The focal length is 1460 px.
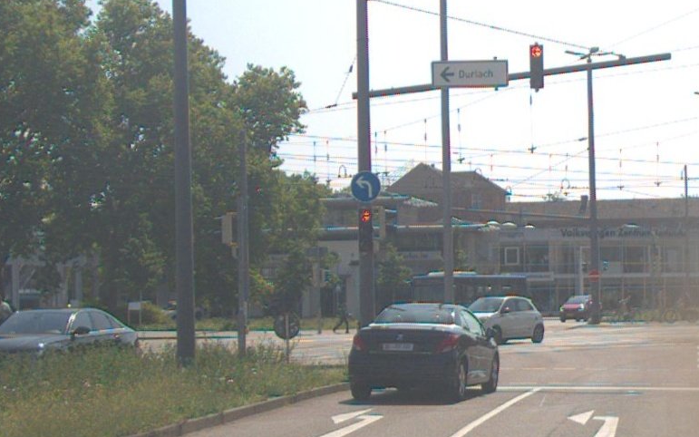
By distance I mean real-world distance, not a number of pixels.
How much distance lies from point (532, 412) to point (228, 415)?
4061 millimetres

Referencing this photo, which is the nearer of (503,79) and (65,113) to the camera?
(503,79)

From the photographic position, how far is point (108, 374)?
19375mm

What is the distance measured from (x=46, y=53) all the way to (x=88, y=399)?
69.3m

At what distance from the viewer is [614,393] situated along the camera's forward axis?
23382mm

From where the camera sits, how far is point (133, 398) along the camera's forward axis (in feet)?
51.5

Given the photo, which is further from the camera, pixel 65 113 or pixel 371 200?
pixel 65 113

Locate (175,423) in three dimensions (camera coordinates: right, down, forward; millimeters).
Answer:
(-1833, 2090, 15953)

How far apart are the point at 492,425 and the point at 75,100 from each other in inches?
2647

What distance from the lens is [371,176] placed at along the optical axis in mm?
29035

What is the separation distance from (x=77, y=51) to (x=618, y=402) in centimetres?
6519

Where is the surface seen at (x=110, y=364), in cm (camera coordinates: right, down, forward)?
(-307, 182, 1954)

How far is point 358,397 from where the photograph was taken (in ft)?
72.5

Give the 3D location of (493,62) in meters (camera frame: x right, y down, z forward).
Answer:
(2.82, -2.92, 28.83)

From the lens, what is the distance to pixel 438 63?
1138 inches

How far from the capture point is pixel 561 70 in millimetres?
28725

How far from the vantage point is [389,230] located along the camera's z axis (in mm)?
29042

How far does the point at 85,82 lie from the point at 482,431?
67894 mm

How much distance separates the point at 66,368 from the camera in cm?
1796

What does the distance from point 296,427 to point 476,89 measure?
13.2 meters
